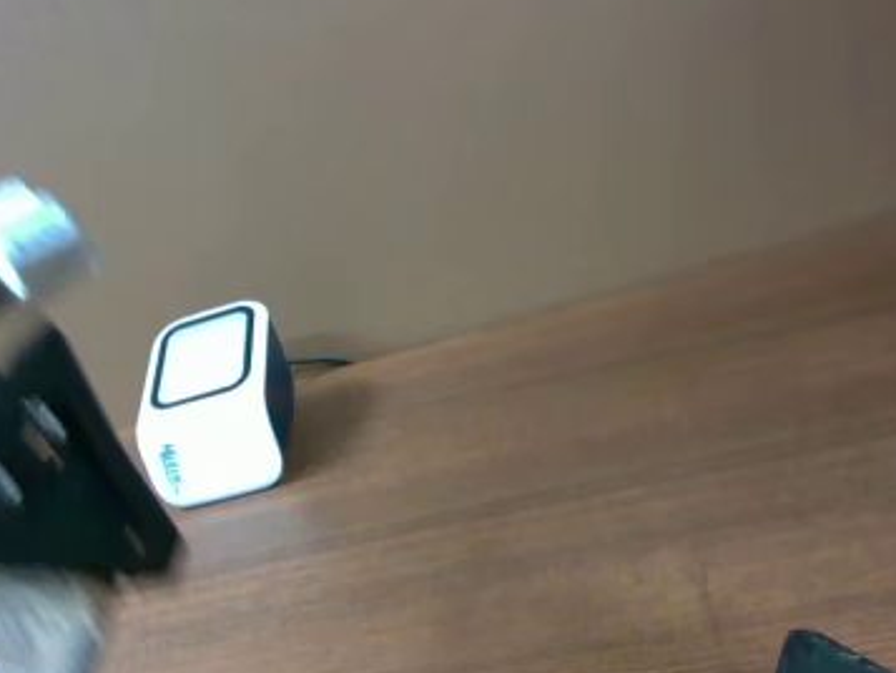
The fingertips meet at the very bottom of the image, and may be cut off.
how far left or right do the fingers have to go to be in line with the white barcode scanner
(A) 10cm left
(B) 10cm right

A

Estimate how far from the lens the white barcode scanner is.
(A) 51cm
(B) 30cm

A

